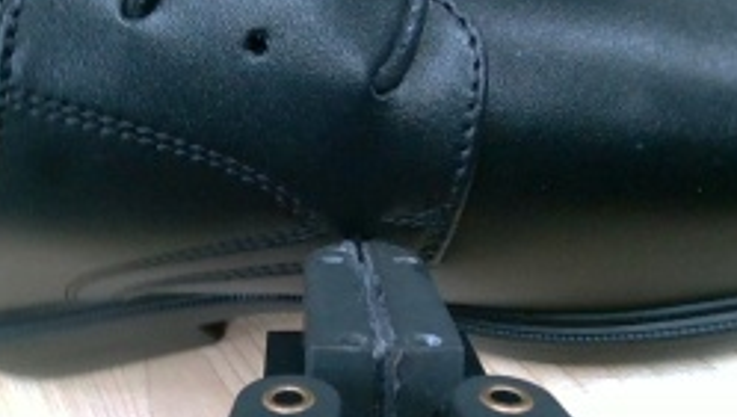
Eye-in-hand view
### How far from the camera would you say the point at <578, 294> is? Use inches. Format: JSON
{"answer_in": 5.0}

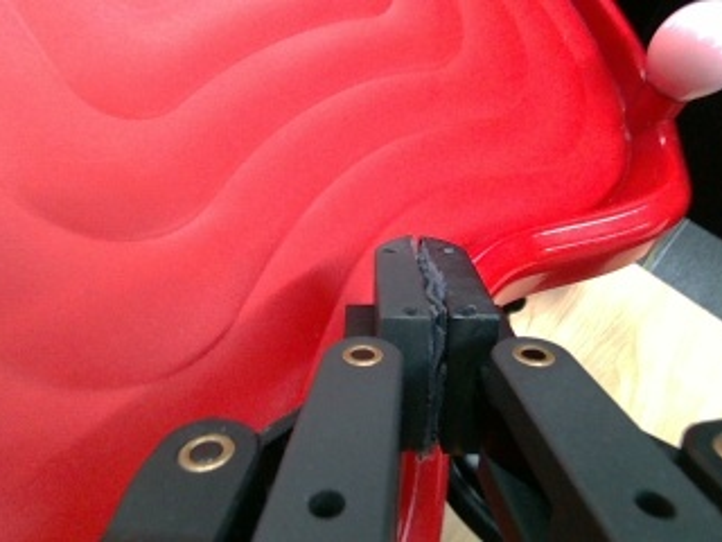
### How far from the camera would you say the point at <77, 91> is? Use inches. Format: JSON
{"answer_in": 3.8}

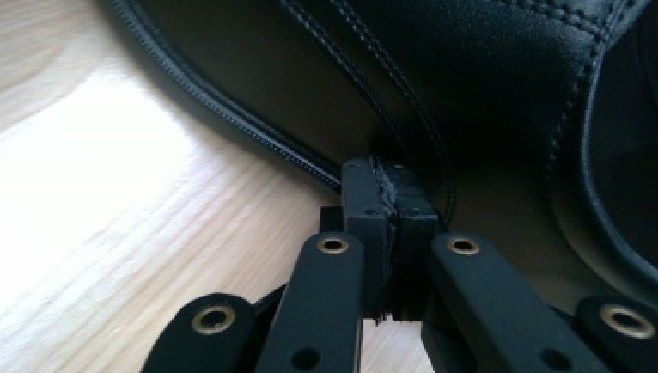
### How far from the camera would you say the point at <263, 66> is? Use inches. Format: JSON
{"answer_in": 4.2}

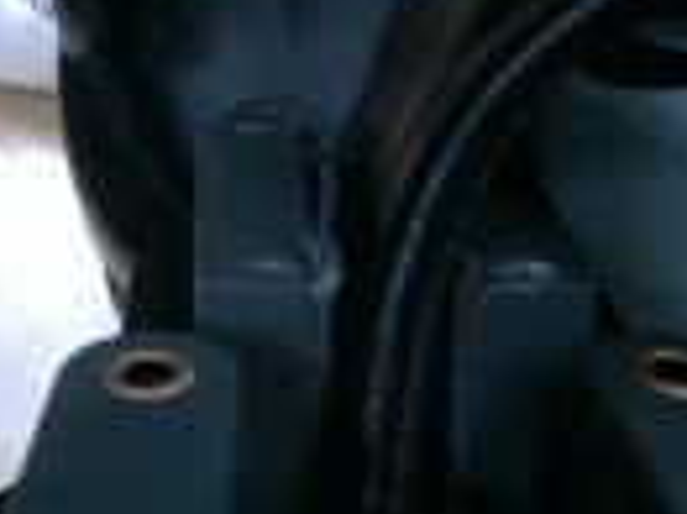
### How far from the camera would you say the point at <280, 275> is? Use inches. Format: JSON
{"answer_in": 3.2}

